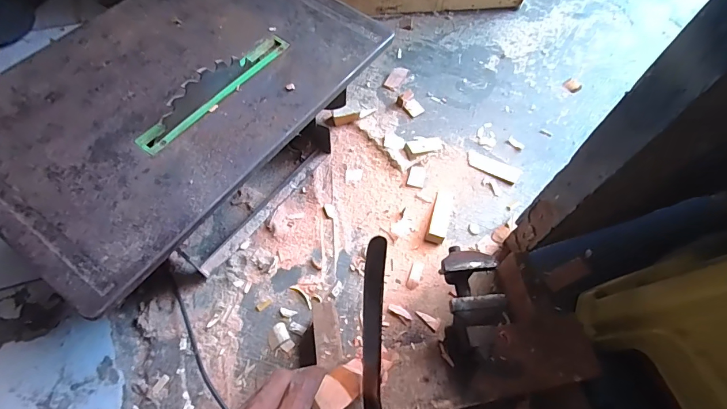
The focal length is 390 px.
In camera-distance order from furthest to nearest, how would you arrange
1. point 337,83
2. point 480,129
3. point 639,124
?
point 480,129, point 337,83, point 639,124

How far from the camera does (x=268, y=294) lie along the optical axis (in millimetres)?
616

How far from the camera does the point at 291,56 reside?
51.8 cm

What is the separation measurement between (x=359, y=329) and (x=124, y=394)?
1.104 ft

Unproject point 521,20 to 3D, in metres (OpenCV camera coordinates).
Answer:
(0.363, -0.424, 0.898)

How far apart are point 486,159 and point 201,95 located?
50.3cm

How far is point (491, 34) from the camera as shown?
2.881 feet

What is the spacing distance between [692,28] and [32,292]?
85.7 centimetres

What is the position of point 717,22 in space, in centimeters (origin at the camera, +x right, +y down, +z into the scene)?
(26.4, -13.6, 29.1)

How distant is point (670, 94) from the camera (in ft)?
1.105

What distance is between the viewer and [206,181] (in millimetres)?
428

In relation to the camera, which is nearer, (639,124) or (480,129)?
(639,124)

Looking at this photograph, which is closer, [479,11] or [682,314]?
[682,314]

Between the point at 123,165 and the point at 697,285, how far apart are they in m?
0.631

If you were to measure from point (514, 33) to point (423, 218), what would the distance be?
1.685ft

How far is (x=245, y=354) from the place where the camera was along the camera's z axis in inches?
22.67

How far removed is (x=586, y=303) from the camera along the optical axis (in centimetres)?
58.7

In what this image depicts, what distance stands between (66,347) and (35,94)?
0.353m

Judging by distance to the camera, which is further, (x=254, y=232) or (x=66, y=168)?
(x=254, y=232)

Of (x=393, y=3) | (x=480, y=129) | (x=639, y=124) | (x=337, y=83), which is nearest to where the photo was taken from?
(x=639, y=124)

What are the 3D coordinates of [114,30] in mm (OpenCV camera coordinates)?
(-330, -231, 517)

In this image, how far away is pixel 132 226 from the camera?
0.399 metres

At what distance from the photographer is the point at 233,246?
0.639m
